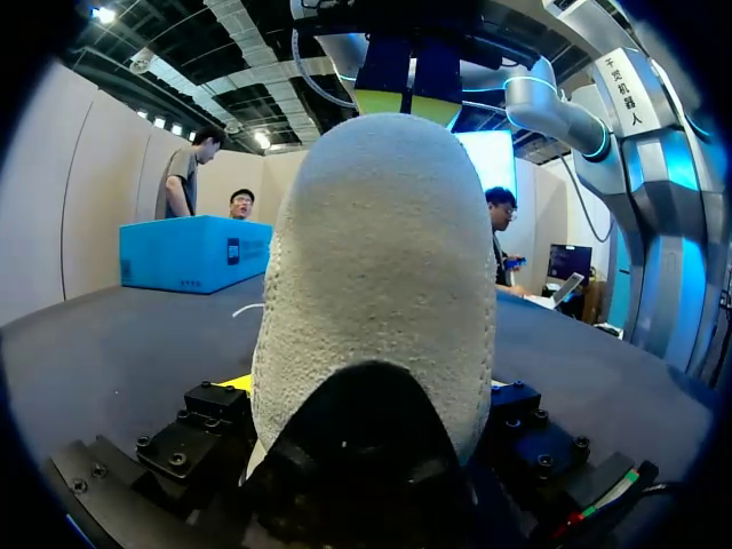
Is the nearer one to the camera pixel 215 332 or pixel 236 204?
pixel 215 332

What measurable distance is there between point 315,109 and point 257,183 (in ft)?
10.063

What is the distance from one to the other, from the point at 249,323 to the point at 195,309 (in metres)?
0.108

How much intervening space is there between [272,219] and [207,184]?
87.1 cm

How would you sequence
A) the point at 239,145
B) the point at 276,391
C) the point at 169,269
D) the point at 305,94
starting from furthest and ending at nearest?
the point at 239,145
the point at 305,94
the point at 169,269
the point at 276,391

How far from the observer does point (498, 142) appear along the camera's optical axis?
4.670ft

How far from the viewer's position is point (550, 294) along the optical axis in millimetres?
1852

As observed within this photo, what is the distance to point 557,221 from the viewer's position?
2.082 metres

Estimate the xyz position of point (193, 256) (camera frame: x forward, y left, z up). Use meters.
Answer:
(0.354, 0.304, 0.041)

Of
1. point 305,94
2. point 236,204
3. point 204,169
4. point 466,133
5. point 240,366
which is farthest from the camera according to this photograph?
point 305,94

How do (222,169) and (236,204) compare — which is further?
(222,169)

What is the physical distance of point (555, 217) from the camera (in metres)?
2.071

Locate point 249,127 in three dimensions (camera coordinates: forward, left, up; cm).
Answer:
(452.5, 275.5, 368.2)

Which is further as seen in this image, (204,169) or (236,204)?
(204,169)

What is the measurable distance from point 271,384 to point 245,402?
0.024 meters

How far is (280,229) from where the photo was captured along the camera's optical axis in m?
0.061

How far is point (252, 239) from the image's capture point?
55.4 cm

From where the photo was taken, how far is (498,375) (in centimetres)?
16.4

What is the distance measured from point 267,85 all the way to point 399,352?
5.031 metres

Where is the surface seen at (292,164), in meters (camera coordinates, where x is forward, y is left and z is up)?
(2.447, 0.815, 1.316)

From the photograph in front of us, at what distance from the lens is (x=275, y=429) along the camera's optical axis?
0.053 m

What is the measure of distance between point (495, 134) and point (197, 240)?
6.537ft

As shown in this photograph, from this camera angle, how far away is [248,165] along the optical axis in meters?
2.341
